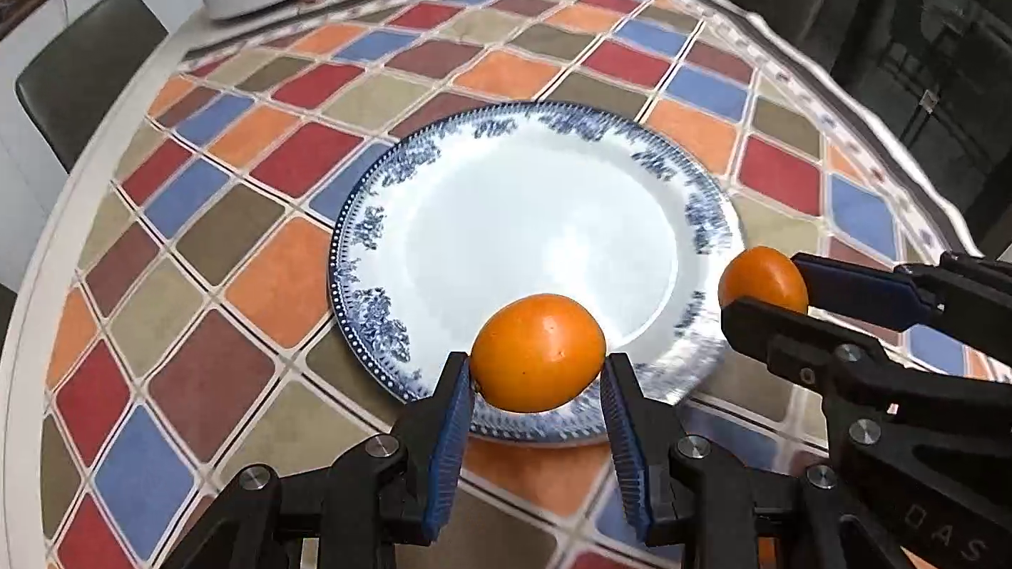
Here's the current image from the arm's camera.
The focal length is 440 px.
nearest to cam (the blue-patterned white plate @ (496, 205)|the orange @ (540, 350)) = orange
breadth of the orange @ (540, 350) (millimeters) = 35
